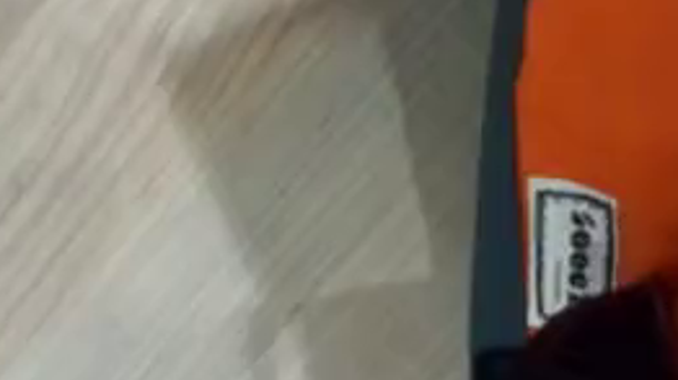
As the crow flies, pixel column 353, row 223 to the white label at column 570, row 252 is seven centimetres.
Pixel column 270, row 58 lies at a distance from pixel column 505, row 210 of about seven centimetres.
Looking at the white label at column 570, row 252 and pixel column 353, row 223, the camera sits closer to the white label at column 570, row 252.
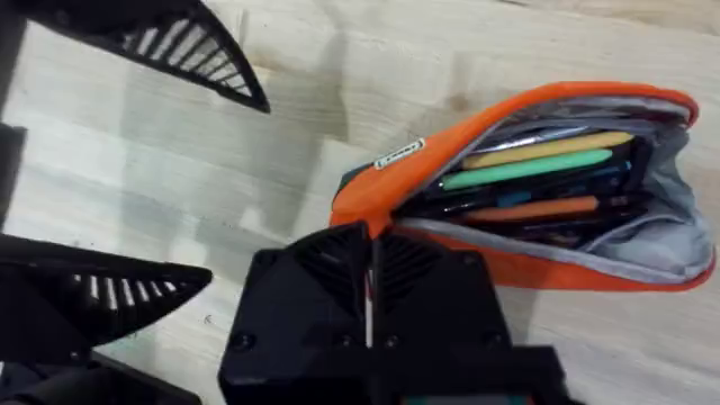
As the crow flies, pixel column 315, row 110 to the elongated bright orange fabric pouch at column 529, row 264 is twenty centimetres.
Pixel column 89, row 176 lies at a distance from pixel column 14, row 118 of about ten centimetres.
Looking at pixel column 315, row 110 and pixel column 651, row 98, the camera sits closer to pixel column 651, row 98.
